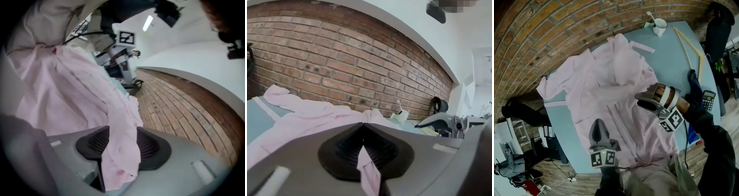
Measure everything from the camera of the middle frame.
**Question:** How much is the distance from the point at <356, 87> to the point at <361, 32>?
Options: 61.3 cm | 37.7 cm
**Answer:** 37.7 cm

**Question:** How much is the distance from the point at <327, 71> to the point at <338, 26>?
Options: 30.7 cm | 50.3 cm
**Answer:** 30.7 cm

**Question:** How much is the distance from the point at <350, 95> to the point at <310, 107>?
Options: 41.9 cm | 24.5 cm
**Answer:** 24.5 cm

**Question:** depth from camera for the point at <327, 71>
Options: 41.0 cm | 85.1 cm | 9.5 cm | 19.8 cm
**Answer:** 41.0 cm

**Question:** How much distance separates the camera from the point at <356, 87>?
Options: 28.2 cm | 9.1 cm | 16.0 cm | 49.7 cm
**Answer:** 49.7 cm

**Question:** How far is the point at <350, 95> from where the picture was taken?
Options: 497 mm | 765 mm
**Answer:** 497 mm

